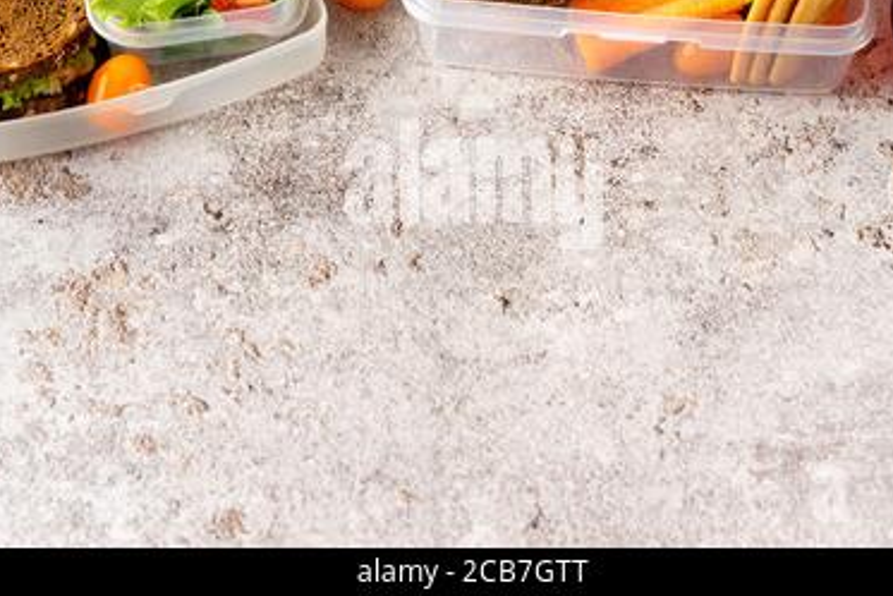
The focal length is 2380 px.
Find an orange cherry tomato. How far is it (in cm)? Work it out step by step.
Pixel: (120, 77)
Edges: (89, 92), (147, 65)
Apparent span = √((147 - 89)² + (92 - 65)²) = 64 px
Physical span ≈ 2.5 cm
Distance from the camera = focal length · physical span / apparent span = 2380 · 2.5 / 64 = 93.0 cm
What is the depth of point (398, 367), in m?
0.91
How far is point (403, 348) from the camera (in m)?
0.91
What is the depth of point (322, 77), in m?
0.99
